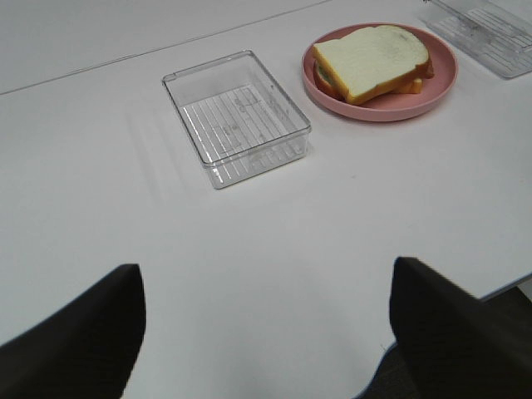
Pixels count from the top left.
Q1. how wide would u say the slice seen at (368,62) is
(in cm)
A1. Probably around 13.6 centimetres.

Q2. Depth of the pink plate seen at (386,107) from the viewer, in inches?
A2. 21.3 inches from the camera.

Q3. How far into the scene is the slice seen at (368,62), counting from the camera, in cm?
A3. Maybe 54.2 centimetres.

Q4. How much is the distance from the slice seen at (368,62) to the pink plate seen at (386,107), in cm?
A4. roughly 6.4 centimetres

